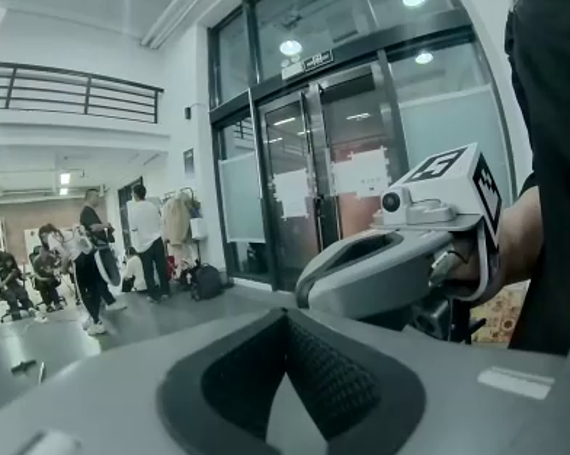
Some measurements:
Input: Taking depth into account, what's the distance between point x=356, y=141 and point x=179, y=162? Roughly is fine. Write numbers in words.
Output: Two hundred fifty-one centimetres.
Input: Relative to the camera, is point x=356, y=141 nearer than point x=236, y=287? Reply YES or NO.
Output: YES.
Input: Looking at this photo, what's the depth of point x=208, y=114? Roughly is fine. Write numbers in words.
Output: Two hundred seventy-five centimetres.
Input: depth of point x=179, y=162
Roughly is fine. Write numbers in words.
Output: Two hundred ninety-seven centimetres.
Input: What's the z-distance of point x=162, y=176 from the camera? Roughly is fine. Write numbers in words.
Output: Three hundred thirty-six centimetres.
Input: Tell me how far into the scene point x=239, y=134 sits, measured from the camera. Roughly is fine. Write numbers in words.
Output: Two hundred sixty-six centimetres.
Input: Camera distance of point x=189, y=159? Roughly is fine. Write numbers in words.
Output: Two hundred eighty-one centimetres.
Input: what's the real distance point x=162, y=176 to point x=189, y=159
Roughly is fine. Write numbers in words.
Output: Ninety-four centimetres.
